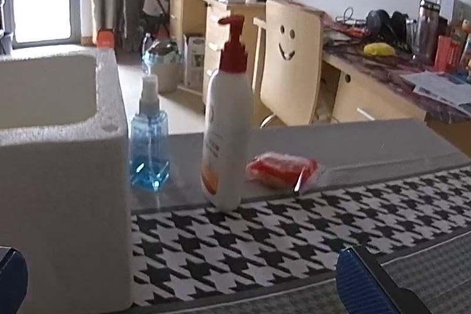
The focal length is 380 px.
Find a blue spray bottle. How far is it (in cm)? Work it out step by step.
Location: (149, 137)
Opposite edges: (149, 73), (149, 190)
Size in the image = 190 - 73 = 117 px
Actual size: about 13.1 cm
Distance from the camera = focal length * actual size / size in the image = 380 * 13.1 / 117 = 42.5 cm
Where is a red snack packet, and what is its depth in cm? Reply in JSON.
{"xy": [282, 170], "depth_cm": 42.6}
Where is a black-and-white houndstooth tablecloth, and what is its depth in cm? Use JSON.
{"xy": [239, 246], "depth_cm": 34.5}
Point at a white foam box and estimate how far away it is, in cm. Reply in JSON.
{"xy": [14, 173], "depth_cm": 19.2}
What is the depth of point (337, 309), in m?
0.276
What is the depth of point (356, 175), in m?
0.457
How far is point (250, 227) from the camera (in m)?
0.370
